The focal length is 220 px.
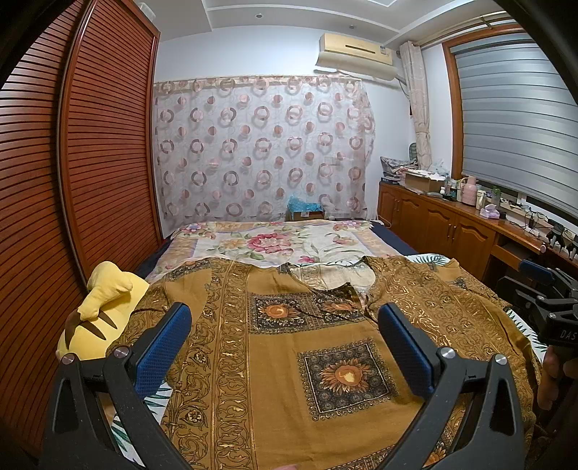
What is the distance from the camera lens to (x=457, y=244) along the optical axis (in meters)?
1.203

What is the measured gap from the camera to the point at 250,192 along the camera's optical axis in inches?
79.81

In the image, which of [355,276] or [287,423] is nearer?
[287,423]

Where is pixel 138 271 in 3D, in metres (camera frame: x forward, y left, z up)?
(0.836, 0.638, -0.124)

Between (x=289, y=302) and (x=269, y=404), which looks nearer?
(x=269, y=404)

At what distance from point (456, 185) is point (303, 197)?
1.435 metres

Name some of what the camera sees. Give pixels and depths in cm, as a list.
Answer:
- shirt (289,362): 23.1 cm
- whole yellow plush toy (103,318): 37.2 cm

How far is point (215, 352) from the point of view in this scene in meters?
0.224

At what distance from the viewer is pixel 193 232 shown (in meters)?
1.279

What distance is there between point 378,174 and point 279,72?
4.656 feet

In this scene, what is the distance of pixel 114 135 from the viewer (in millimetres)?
646

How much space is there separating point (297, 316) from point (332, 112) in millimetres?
2065

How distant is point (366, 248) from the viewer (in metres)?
1.166

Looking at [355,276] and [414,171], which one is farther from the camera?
[414,171]

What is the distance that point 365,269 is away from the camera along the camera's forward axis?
1.404 ft

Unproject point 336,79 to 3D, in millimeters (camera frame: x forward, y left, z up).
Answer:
(1679, -512, 1565)

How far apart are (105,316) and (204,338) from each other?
364 millimetres

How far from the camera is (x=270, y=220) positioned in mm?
2140
